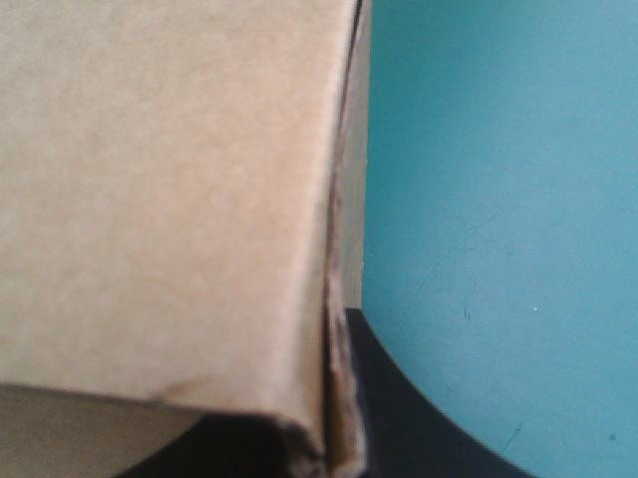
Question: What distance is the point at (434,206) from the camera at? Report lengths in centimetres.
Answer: Its depth is about 26.4 centimetres.

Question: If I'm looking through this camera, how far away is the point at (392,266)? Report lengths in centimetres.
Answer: About 25.4 centimetres.

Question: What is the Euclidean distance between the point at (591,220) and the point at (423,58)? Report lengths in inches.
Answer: The distance is about 5.4 inches.

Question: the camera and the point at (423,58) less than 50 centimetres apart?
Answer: yes

